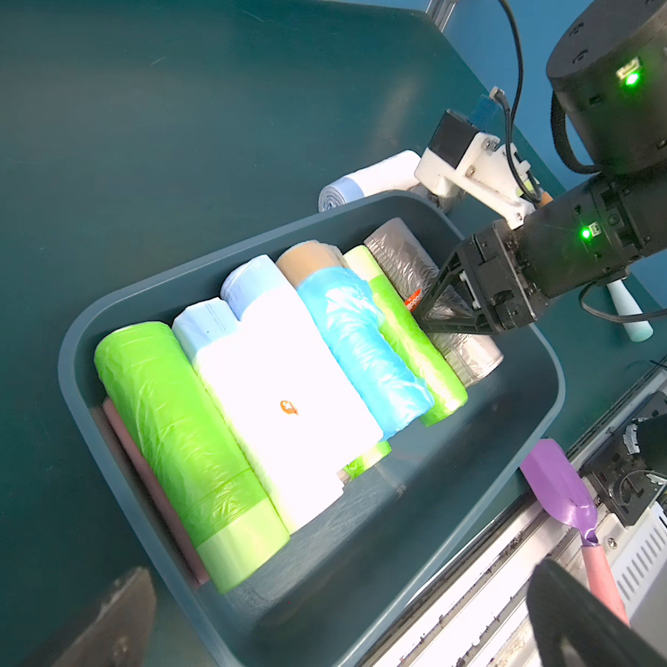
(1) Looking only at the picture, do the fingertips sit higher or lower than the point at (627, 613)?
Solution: higher
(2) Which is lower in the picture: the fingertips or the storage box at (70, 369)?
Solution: the fingertips
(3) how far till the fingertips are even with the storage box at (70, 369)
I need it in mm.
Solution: 121 mm
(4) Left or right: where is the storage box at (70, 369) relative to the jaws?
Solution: left
